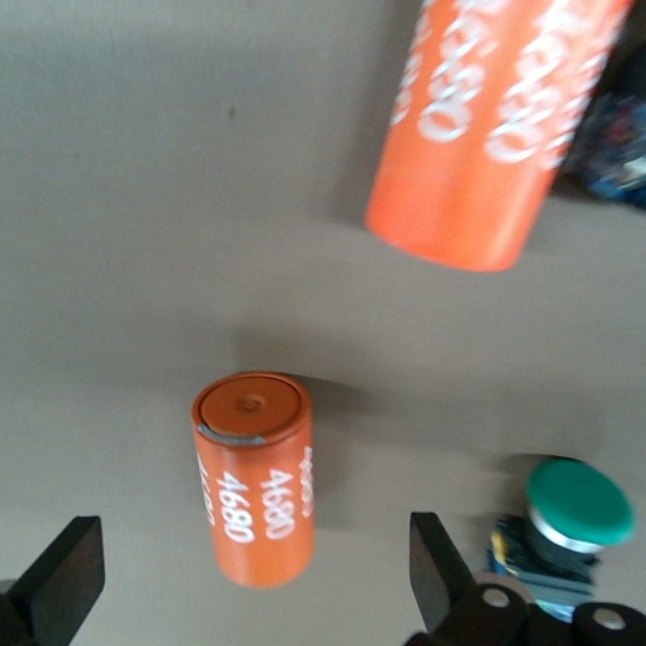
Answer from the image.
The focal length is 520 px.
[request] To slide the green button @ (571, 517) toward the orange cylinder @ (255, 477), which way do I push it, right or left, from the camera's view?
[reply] Left.
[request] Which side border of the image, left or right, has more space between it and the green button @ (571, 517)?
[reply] Left.
